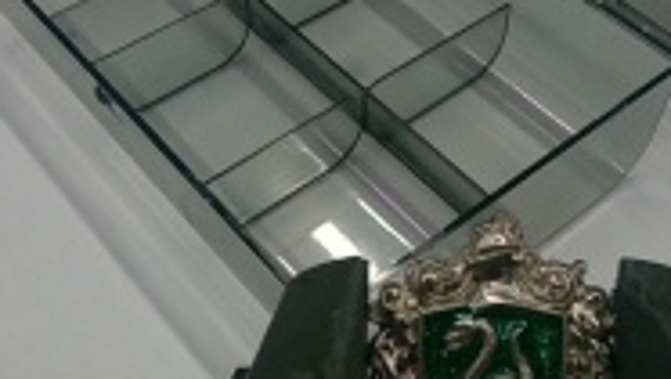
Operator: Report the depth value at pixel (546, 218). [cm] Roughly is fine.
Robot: 21 cm from the camera.
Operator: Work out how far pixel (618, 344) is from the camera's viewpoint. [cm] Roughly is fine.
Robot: About 9 cm from the camera.
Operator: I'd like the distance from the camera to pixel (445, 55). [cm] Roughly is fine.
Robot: Depth: 24 cm.
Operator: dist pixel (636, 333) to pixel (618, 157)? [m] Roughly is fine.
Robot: 0.14 m or so.
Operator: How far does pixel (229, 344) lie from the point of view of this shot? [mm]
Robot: It's about 208 mm away.
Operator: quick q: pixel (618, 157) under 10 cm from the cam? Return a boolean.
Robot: False
